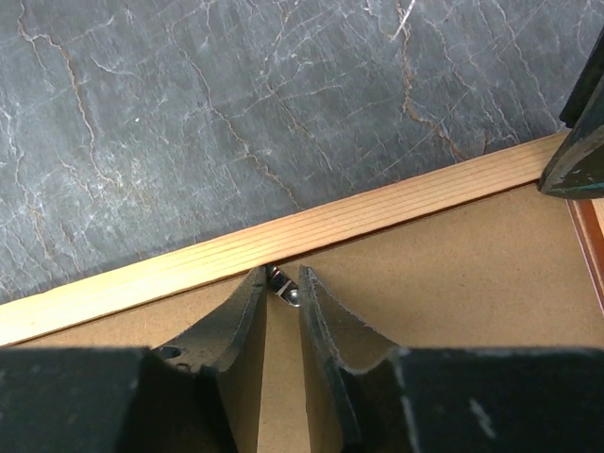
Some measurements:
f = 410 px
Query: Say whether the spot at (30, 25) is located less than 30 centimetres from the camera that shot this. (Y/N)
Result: Y
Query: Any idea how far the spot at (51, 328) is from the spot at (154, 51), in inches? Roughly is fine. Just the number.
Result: 5
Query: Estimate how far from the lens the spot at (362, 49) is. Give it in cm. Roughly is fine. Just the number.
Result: 17
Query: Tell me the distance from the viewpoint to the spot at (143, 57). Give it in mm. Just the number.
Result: 165
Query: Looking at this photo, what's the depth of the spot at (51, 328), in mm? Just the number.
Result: 152
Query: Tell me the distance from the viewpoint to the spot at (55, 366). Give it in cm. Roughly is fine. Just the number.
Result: 3
